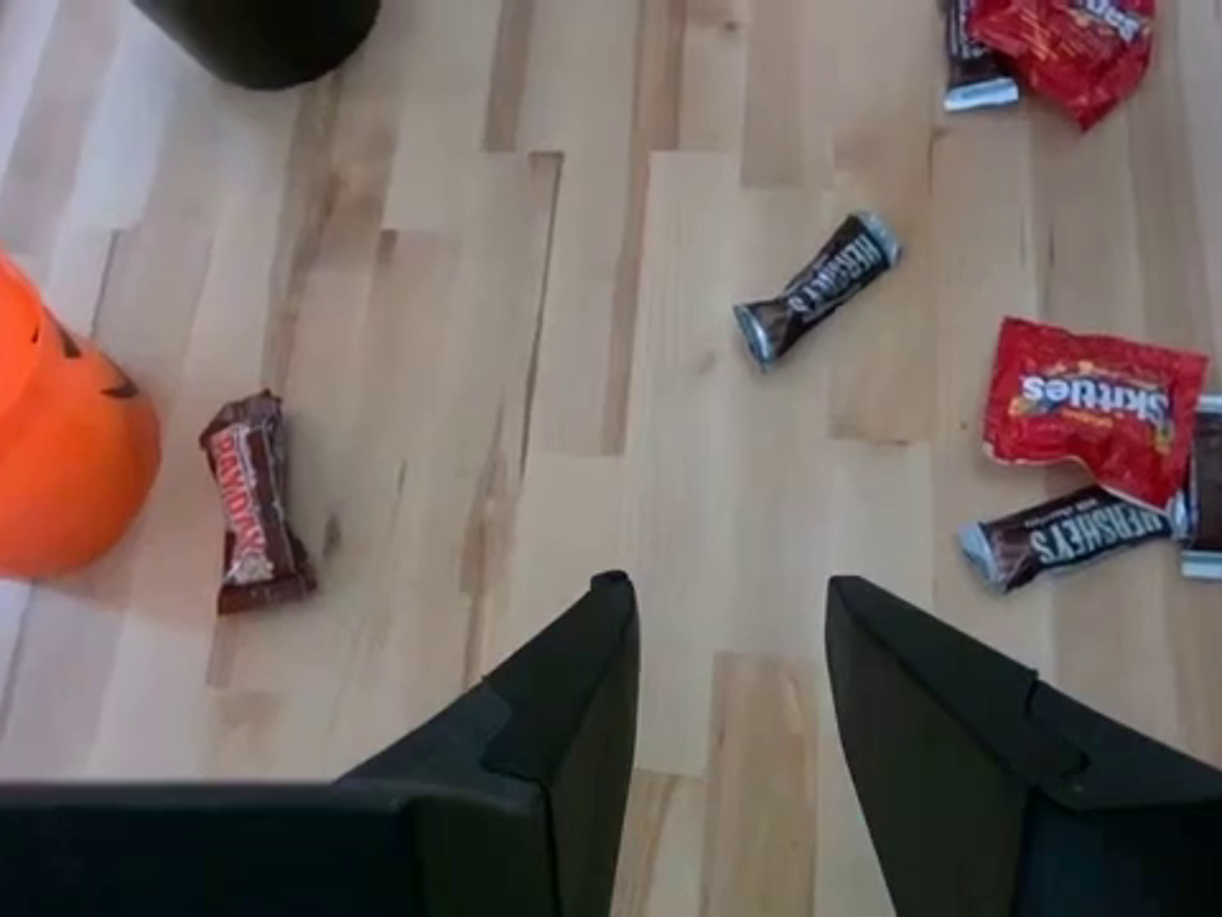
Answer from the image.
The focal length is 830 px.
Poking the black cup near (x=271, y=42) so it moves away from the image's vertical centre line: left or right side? right
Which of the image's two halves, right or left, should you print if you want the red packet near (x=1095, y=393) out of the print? left
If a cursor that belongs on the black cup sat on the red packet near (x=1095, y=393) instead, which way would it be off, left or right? right
